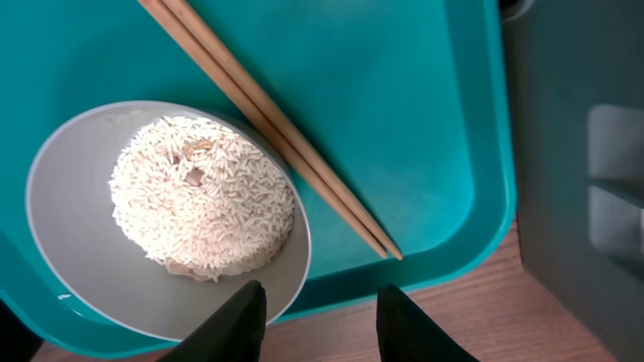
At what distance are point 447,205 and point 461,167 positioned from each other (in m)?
0.02

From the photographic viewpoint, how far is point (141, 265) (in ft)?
0.58

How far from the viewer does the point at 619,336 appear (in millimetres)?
135

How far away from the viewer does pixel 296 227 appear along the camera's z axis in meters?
0.17

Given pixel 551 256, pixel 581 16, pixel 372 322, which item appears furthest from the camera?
pixel 372 322

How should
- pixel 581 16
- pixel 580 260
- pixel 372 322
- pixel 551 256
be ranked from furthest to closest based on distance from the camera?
pixel 372 322 > pixel 551 256 > pixel 580 260 > pixel 581 16

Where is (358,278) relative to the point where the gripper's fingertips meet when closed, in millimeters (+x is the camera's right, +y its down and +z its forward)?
(22, 24, 101)

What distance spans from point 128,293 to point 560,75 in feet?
0.71

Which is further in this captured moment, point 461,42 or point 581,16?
point 461,42

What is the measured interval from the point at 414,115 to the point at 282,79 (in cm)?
6.7

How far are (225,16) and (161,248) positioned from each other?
0.12 meters

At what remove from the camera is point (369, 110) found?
161mm

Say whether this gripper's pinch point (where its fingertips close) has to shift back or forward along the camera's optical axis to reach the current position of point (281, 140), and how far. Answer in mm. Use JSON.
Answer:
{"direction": "forward", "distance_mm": 56}

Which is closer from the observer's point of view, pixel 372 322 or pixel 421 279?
pixel 421 279

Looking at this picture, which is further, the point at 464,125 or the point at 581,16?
the point at 464,125

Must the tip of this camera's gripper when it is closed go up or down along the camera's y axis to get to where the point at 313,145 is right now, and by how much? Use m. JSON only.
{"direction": "up", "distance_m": 0.053}

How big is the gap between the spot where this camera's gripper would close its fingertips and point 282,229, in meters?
0.08

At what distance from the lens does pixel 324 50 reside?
0.493ft

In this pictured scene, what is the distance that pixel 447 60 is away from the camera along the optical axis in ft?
0.50

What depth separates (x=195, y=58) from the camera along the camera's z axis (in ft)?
0.43

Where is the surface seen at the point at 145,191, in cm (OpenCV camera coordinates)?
(-9.1, 0.5, 16.6)

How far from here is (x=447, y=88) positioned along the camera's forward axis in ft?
0.51

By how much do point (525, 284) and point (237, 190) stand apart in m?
0.18

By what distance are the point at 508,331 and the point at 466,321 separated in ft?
0.10

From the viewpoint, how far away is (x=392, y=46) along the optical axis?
149 mm

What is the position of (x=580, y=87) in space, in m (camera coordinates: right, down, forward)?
(0.089, -0.033, 0.112)

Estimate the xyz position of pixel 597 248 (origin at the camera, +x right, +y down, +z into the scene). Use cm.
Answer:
(11.1, 2.7, 13.0)
